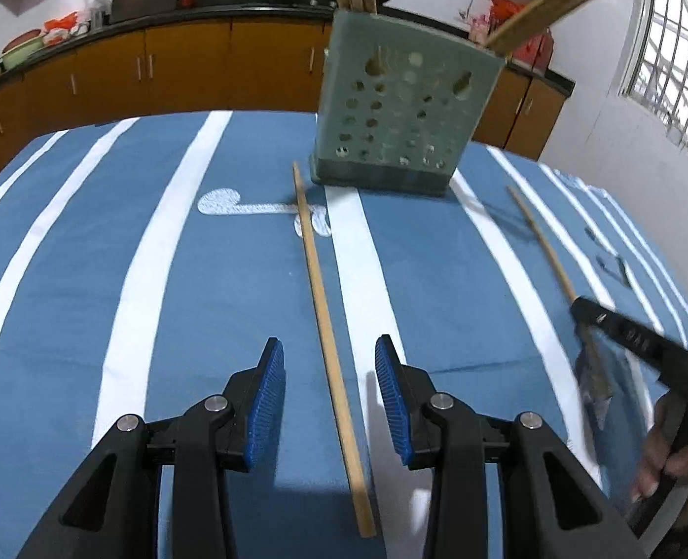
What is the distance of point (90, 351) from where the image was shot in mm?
116

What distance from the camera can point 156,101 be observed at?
0.98 metres

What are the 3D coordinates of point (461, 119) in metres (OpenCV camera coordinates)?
(0.095, -0.126, 0.207)

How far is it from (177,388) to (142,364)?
24mm

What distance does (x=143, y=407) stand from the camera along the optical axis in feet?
0.36

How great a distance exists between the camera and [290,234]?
199mm

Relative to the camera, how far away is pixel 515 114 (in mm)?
1360

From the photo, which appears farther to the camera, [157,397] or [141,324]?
[141,324]

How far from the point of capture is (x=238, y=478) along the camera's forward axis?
102 millimetres

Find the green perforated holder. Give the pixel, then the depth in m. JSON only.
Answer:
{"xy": [401, 115], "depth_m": 0.201}

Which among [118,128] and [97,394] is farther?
[118,128]

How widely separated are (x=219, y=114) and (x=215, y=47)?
100.1 centimetres

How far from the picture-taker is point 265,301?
16.2 cm

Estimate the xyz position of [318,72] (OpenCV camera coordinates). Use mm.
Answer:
(-101, -885, 1085)

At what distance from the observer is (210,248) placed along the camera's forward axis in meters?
0.18

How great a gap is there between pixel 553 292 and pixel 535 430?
0.20 meters

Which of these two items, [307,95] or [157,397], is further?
[307,95]

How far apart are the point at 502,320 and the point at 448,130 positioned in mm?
152
